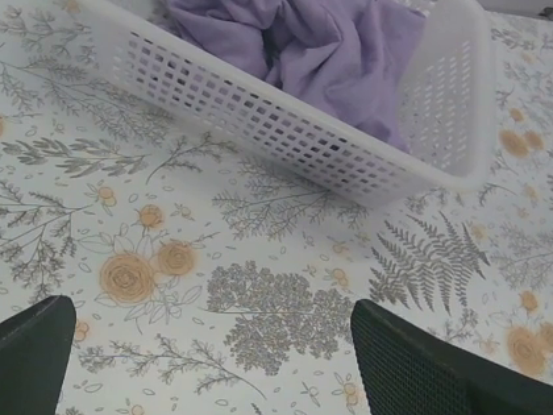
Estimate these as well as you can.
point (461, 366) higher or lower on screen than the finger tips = lower
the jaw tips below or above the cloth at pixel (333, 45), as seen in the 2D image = below
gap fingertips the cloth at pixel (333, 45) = 0.341 metres
